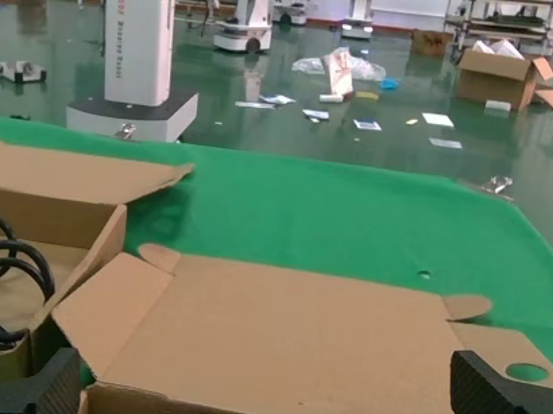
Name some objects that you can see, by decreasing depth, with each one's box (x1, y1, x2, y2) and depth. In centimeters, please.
clear plastic bag: [291, 47, 386, 82]; 483.8 cm
white paper sheet: [422, 112, 455, 128]; 387.4 cm

